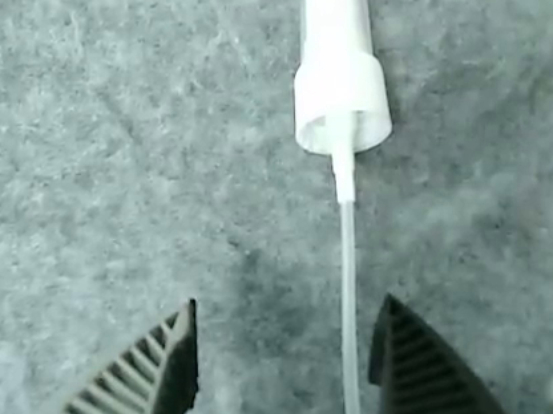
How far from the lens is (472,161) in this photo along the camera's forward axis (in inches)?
5.89

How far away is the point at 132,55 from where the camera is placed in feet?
0.536

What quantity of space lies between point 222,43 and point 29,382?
10.0 cm

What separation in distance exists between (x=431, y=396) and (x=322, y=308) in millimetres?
48

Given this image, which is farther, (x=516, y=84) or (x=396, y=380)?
(x=516, y=84)

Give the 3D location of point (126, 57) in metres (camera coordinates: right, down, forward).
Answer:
(-0.040, -0.040, 0.163)

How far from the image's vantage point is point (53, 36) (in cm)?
16.7

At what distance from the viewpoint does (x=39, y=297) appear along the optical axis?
0.149 meters

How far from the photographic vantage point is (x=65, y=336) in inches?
5.74

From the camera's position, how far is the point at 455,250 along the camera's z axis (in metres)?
0.144

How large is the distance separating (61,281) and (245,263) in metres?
0.047

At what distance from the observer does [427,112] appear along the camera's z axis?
0.505 feet

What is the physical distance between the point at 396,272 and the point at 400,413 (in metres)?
0.053

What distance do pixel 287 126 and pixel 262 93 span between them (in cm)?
1.1

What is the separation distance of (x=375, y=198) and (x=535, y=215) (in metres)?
0.037

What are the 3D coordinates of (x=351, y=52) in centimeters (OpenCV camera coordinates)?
(1.7, -3.5, 13.9)

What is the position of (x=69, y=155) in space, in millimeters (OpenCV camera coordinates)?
(-54, -13, 158)

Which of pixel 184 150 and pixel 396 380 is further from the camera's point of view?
pixel 184 150

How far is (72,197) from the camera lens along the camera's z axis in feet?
0.508

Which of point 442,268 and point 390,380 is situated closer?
point 390,380

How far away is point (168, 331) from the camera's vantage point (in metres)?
0.118
